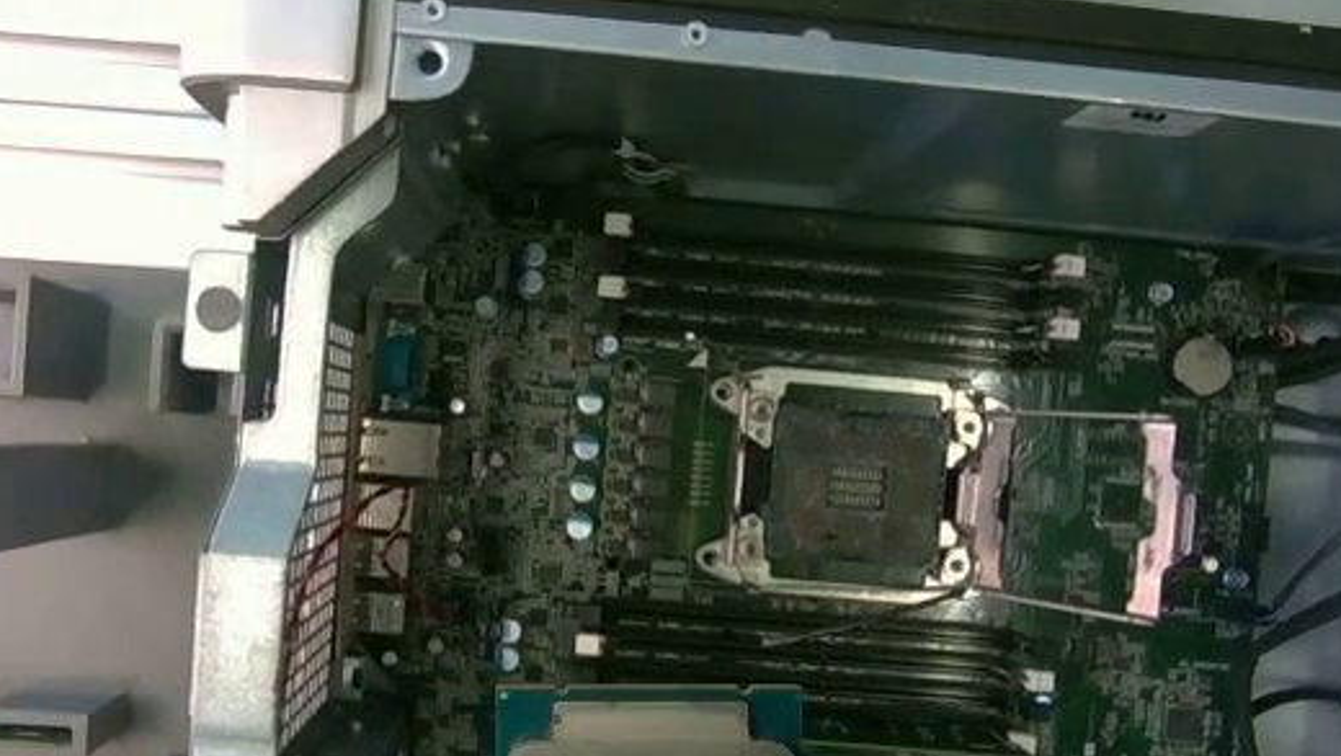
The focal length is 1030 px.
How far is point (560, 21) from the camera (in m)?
0.193
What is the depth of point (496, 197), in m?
0.344
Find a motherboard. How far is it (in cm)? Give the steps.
Location: (932, 476)
Endpoints: (353, 520), (1249, 605)
Size in the image = √((1249 − 353)² + (605 − 520)²) = 900 px
True size ≈ 30.4 cm
Distance = focal length × true size / size in the image = 1030 × 30.4 / 900 = 34.8 cm
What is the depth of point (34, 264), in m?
0.358
